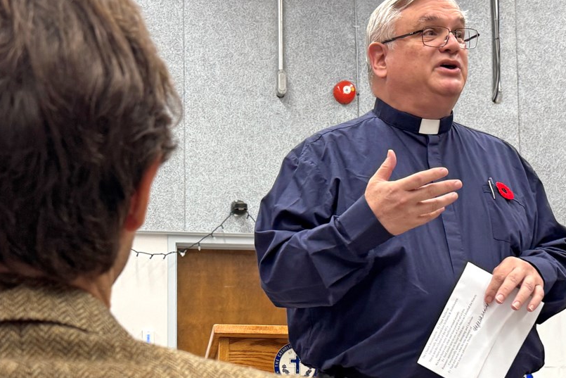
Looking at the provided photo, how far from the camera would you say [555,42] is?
553 cm

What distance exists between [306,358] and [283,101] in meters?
3.52

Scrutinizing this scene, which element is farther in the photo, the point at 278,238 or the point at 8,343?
the point at 278,238

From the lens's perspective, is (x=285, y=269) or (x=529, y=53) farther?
(x=529, y=53)

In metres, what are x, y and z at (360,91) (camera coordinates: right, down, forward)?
(0.51, -0.64, 5.25)

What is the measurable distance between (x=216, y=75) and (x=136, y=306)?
5.04 feet

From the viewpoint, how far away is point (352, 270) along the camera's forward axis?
165 cm

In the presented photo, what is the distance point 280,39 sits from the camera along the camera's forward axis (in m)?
5.15

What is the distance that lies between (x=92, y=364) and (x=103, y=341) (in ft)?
0.07

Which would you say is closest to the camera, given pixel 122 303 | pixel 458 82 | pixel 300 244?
pixel 300 244

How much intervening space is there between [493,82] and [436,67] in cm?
357

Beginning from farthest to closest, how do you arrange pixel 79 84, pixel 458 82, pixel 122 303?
pixel 122 303 > pixel 458 82 > pixel 79 84

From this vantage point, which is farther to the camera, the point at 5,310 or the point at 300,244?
the point at 300,244

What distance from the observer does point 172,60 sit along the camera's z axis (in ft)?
16.5

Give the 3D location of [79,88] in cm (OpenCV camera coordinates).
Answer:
(-15, -7, 59)

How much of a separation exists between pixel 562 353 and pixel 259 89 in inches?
101

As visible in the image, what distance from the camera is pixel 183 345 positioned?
482 cm

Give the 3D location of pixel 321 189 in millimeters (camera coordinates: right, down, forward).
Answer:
(88, 0, 1800)

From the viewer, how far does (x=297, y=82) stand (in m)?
5.17

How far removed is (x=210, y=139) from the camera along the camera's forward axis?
16.4 ft

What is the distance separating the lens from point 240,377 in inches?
25.0

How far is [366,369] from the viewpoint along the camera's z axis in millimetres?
1643

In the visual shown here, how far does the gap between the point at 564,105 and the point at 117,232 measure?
17.3 feet
